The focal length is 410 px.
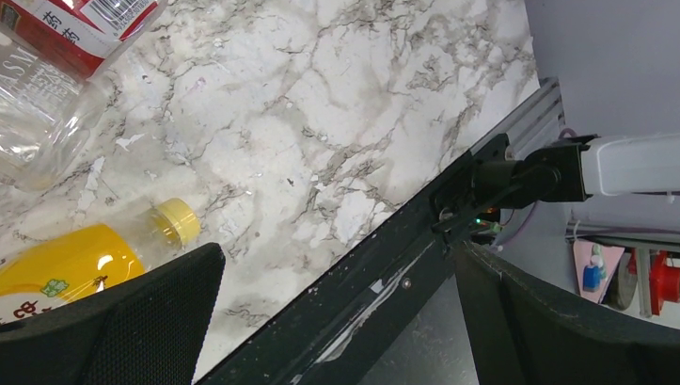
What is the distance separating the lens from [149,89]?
277 millimetres

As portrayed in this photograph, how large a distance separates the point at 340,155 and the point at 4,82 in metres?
0.255

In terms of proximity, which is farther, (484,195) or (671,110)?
(671,110)

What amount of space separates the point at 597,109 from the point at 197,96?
66.7cm

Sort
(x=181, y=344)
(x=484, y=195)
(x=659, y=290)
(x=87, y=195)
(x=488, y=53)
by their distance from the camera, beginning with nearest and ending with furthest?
1. (x=181, y=344)
2. (x=87, y=195)
3. (x=484, y=195)
4. (x=488, y=53)
5. (x=659, y=290)

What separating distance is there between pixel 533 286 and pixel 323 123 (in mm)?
298

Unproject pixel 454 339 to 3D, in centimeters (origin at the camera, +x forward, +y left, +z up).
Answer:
(52.4, -15.1, -19.3)

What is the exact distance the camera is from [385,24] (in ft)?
1.389

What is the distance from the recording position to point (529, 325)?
3.40 inches

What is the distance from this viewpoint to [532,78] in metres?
0.654

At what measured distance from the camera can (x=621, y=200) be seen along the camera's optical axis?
70.3cm

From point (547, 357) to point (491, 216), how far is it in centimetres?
50.8

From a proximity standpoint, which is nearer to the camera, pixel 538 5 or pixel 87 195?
pixel 87 195

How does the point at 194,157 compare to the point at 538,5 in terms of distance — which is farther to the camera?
the point at 538,5

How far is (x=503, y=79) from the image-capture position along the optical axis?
0.592 meters

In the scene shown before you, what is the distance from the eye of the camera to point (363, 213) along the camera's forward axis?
413 mm

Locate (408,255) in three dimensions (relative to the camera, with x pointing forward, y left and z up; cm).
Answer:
(45.9, -7.8, -7.2)

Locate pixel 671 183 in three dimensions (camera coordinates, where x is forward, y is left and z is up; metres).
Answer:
(0.369, -0.313, 0.009)

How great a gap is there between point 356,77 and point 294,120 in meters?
0.087

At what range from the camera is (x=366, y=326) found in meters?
0.417

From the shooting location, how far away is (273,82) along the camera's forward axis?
339 mm

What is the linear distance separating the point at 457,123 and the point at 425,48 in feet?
0.347

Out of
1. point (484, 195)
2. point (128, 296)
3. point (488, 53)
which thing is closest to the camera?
point (128, 296)
